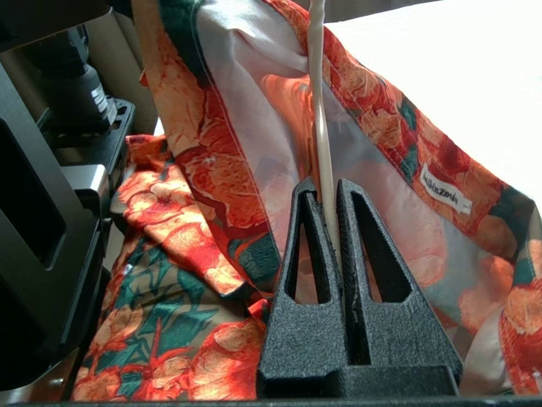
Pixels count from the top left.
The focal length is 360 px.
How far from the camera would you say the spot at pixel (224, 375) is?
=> About 0.285 m.
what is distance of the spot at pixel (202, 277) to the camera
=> About 0.353 m.
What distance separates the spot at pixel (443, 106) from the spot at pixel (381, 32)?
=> About 0.288 m.
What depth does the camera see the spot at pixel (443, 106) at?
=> About 0.512 m.
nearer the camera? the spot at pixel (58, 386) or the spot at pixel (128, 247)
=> The spot at pixel (58, 386).
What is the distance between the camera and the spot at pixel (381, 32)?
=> About 0.713 m.
